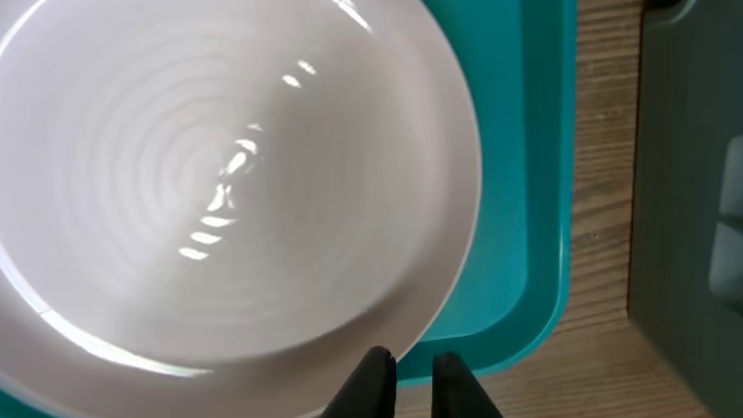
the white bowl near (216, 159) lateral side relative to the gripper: Left
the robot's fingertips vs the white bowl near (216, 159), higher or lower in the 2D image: Lower
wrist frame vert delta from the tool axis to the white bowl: Up 0.4cm
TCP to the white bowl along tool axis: 10.8cm
